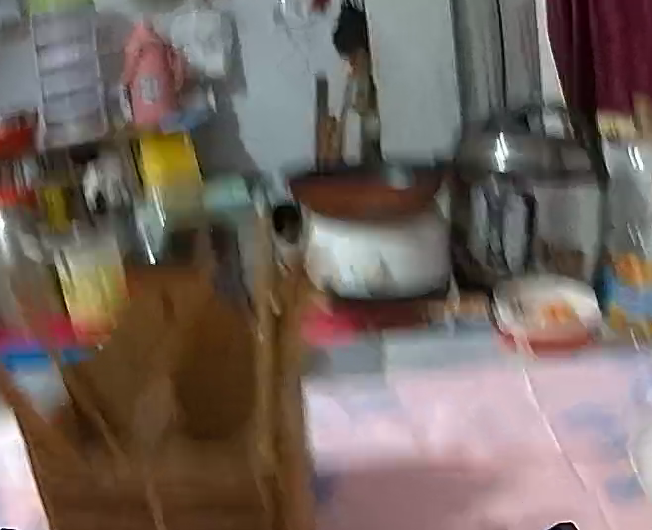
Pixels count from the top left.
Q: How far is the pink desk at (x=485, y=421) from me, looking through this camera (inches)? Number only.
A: 19.9
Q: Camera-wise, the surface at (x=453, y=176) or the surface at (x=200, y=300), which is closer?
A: surface at (x=200, y=300)
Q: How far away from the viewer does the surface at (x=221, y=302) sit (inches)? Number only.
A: 12.7
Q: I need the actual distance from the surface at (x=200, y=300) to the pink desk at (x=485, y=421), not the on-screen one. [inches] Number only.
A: 11.8
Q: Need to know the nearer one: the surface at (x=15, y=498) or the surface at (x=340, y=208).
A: surface at (x=15, y=498)
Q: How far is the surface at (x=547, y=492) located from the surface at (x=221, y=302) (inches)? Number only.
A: 10.6
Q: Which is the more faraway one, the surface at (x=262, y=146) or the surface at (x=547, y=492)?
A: surface at (x=262, y=146)
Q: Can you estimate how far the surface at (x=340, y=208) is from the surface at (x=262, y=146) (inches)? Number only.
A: 65.0
